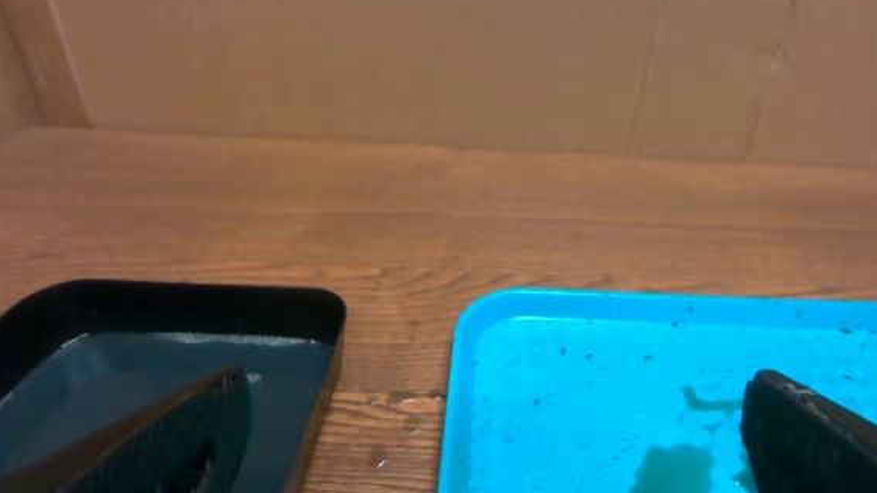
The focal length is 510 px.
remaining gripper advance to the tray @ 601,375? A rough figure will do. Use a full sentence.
The forward distance from the fingertips along the gripper's axis to the tray @ 601,375 is 16 centimeters.
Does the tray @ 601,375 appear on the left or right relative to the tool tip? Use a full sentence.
For alignment with the tray @ 601,375, the direction of travel is right.
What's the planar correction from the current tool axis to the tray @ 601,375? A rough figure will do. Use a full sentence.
The alignment correction needed for the tray @ 601,375 in the gripper's frame is 6 centimeters to the right and 15 centimeters down.
